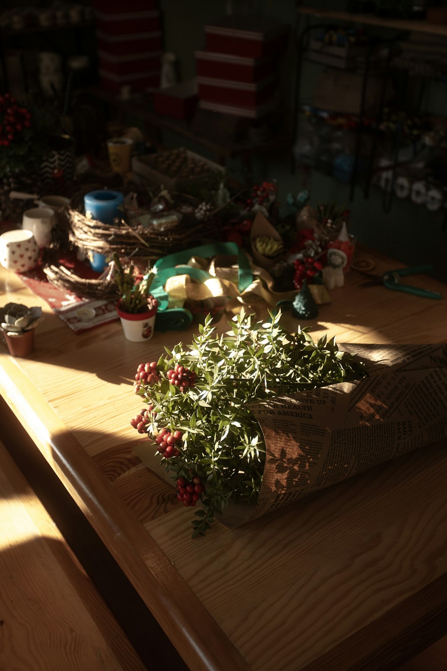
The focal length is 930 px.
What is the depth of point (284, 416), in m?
1.301
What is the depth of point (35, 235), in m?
1.915
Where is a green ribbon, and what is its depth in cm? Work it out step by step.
Location: (196, 273)
Edges: (155, 319), (237, 246)
Span in pixels = sqrt((237 - 155)^2 + (319 - 246)^2) = 110 px
Physical span: about 20.7 cm
Depth = focal length * physical span / span in pixels = 930 * 20.7 / 110 = 175.0 cm
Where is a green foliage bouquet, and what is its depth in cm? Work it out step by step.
Location: (223, 402)
Edges: (167, 470), (299, 329)
Span in pixels = sqrt((299 - 167)^2 + (470 - 329)^2) = 193 px
Physical span: about 28.3 cm
Depth = focal length * physical span / span in pixels = 930 * 28.3 / 193 = 136.4 cm
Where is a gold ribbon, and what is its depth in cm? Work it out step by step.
Location: (230, 288)
Edges: (166, 282), (328, 294)
Span in pixels = sqrt((328 - 166)^2 + (294 - 282)^2) = 162 px
Physical span: about 30.7 cm
Depth = focal length * physical span / span in pixels = 930 * 30.7 / 162 = 176.2 cm
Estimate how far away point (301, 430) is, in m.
1.306
